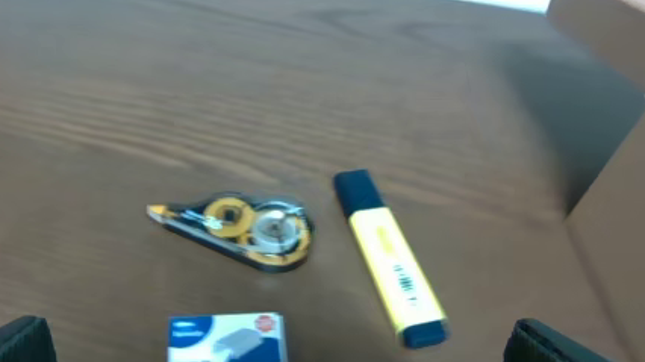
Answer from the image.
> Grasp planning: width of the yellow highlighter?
Looks like 2.5 cm.
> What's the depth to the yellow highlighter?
It's roughly 24.8 cm from the lens.
